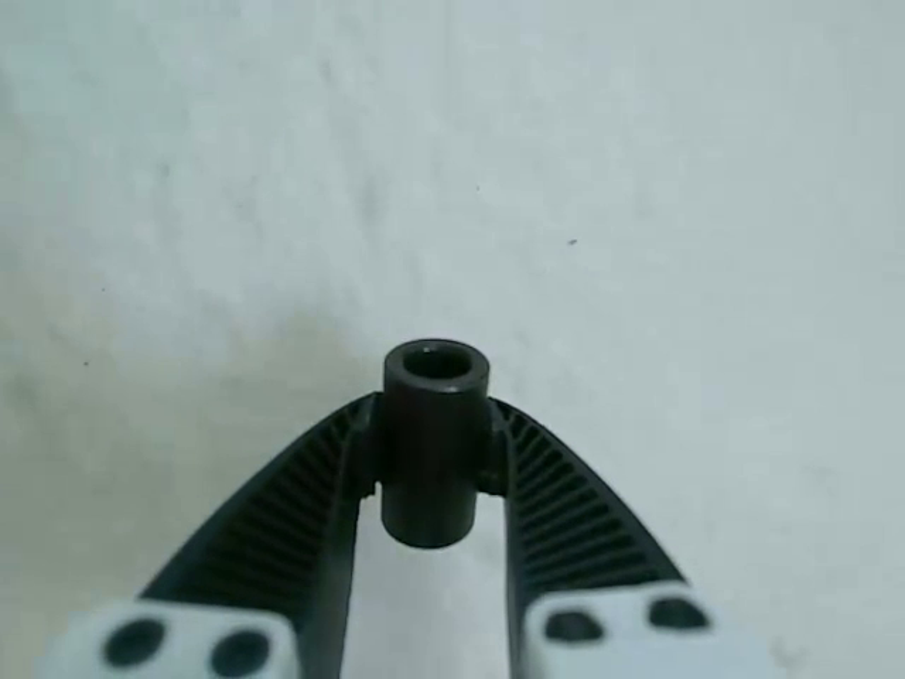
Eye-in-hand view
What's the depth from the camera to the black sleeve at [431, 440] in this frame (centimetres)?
Maybe 11.6 centimetres.
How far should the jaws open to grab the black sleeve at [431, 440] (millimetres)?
Maybe 22 millimetres.
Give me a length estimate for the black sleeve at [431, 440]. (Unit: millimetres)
Roughly 41 millimetres at its longest.
